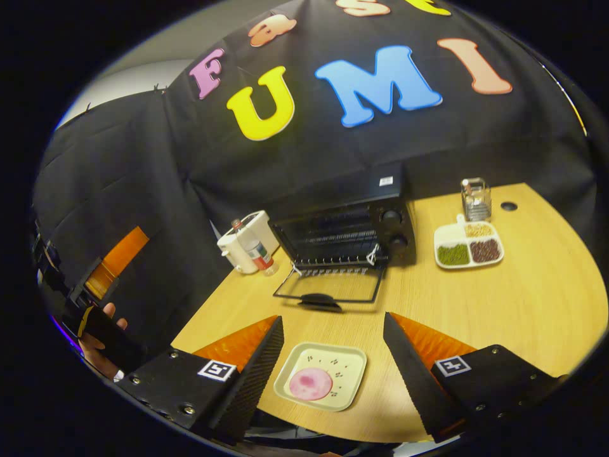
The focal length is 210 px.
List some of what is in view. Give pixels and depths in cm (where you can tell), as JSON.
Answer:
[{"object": "oven", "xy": [360, 228]}, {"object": "door", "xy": [328, 292]}, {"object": "plate", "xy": [341, 366], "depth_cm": 26.5}, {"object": "toaster", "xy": [233, 251], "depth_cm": 68.9}, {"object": "food", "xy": [311, 383], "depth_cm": 24.5}, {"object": "table", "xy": [531, 304]}]

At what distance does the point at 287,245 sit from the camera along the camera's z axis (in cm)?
56.8

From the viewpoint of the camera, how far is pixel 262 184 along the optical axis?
0.82m

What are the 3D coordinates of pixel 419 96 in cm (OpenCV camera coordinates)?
(29.9, -42.4, 37.9)

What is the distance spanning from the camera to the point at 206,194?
3.178 feet

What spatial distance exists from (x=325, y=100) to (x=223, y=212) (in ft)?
2.52

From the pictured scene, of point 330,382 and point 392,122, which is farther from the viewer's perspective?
point 392,122

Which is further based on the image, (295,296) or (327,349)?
(295,296)

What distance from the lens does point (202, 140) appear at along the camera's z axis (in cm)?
82.6

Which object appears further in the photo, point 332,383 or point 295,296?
point 295,296

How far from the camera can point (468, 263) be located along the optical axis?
0.998 ft

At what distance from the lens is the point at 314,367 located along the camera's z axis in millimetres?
284

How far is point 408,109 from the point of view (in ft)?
1.40

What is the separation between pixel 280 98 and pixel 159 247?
1.20 metres

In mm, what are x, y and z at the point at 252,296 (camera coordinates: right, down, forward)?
(-169, 240, 601)

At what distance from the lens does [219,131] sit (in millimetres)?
769

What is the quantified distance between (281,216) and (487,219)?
53.7 cm

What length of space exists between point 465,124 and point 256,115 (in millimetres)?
699
